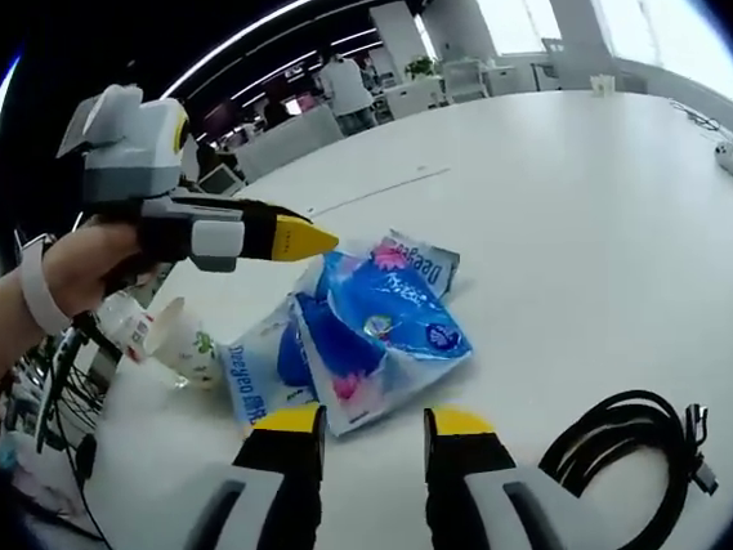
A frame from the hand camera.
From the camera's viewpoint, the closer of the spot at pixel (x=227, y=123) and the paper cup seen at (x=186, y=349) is the paper cup seen at (x=186, y=349).
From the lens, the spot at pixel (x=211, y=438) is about 0.18 meters away.
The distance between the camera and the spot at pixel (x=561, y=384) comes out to 0.12 meters.
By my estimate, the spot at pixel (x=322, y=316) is 0.22 meters from the camera.
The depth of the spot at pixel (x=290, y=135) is 0.98 meters.
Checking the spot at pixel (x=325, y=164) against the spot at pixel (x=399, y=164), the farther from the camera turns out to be the spot at pixel (x=325, y=164).
